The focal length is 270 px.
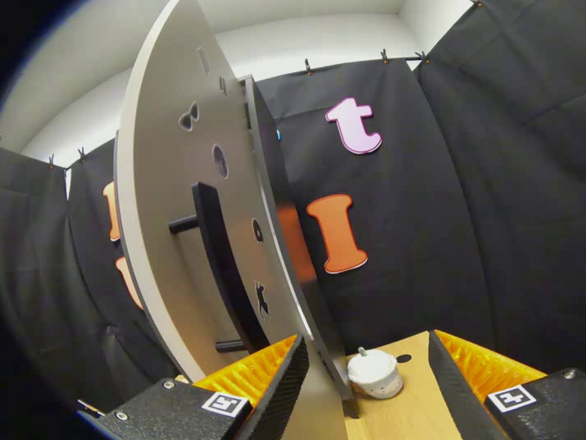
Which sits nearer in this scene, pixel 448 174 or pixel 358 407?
pixel 358 407

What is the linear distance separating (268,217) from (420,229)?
59.1 centimetres

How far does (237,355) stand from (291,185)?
2.500 feet

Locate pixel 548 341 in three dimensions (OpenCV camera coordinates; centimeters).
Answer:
(79.9, 48.9, 46.1)

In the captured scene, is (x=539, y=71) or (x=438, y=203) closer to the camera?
(x=539, y=71)

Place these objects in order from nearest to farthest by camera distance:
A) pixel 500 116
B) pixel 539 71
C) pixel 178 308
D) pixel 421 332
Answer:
pixel 178 308, pixel 539 71, pixel 500 116, pixel 421 332

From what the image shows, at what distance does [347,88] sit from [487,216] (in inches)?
30.60

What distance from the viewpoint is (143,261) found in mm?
123

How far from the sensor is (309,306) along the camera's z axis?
0.443 metres

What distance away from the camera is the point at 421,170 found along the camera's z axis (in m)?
0.831

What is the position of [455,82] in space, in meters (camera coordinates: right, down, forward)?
(0.557, -0.590, 0.706)

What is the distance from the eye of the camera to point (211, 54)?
29.8 cm

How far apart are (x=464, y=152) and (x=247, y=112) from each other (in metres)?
0.746

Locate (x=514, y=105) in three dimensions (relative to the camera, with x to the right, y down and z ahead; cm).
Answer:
(61.4, -39.5, 49.1)

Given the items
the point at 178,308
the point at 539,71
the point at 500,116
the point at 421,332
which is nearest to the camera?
the point at 178,308

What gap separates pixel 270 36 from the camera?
4.106ft

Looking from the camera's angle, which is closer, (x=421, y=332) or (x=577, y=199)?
(x=577, y=199)

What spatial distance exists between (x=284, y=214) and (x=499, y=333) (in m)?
0.963

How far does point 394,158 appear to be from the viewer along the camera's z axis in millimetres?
853

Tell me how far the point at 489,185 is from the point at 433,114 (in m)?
0.413

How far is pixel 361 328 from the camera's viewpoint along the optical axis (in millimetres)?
821

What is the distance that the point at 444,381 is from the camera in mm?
85

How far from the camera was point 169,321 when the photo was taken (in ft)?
0.396
